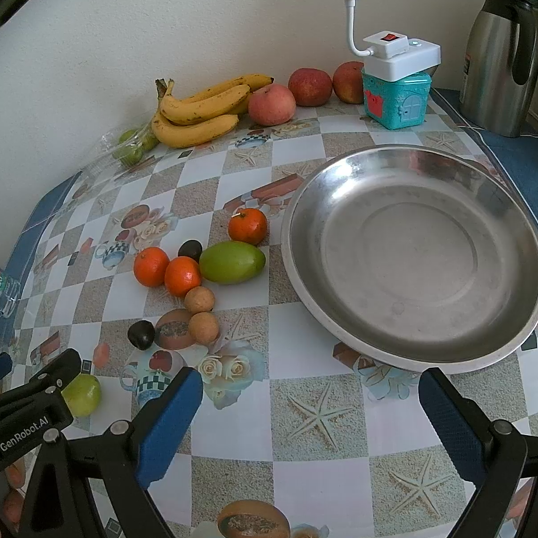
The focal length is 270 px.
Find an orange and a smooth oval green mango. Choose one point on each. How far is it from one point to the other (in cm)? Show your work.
Orange: at (150, 262), depth ≈ 23.1 cm
Smooth oval green mango: at (229, 262), depth ≈ 21.8 cm
Gap across the image ≈ 8.8 cm
Depth gap = 23.1 - 21.8 = 1.3 cm
Total distance = sqrt(gap across the image^2 + depth gap^2) = sqrt(8.8^2 + 1.3^2) = 8.9 cm
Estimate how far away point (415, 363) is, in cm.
15.8
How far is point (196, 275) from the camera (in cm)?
22.6
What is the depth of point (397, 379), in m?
0.185
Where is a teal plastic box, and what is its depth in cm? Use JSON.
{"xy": [397, 105], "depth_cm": 28.7}
